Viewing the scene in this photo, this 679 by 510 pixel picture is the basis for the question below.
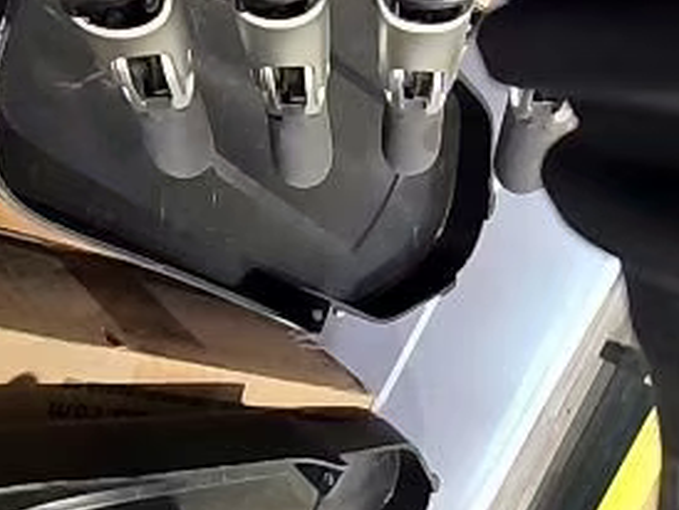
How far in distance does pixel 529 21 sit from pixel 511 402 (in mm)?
377

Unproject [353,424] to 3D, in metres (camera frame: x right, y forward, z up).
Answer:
(0.006, 0.355, -0.080)

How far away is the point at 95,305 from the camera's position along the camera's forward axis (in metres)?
0.28

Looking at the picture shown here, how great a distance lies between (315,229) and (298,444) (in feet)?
0.30

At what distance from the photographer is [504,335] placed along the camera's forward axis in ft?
1.39

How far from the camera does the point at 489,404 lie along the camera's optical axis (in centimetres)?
42.1

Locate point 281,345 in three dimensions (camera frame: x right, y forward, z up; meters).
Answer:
(-0.027, 0.350, -0.042)

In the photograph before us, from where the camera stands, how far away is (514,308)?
42.3cm

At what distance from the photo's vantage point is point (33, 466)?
21.5 cm

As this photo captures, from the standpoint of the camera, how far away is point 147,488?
25.0cm

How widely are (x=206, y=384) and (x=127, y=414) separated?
0.109 feet

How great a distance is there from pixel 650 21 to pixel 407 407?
0.39m

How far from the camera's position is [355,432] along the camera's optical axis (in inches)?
13.75

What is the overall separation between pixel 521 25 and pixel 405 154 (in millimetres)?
120

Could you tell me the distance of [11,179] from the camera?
23.0cm

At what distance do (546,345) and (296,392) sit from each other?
161mm

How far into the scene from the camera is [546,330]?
420 millimetres

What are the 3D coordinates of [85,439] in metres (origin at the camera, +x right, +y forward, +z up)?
(-0.080, 0.238, -0.058)
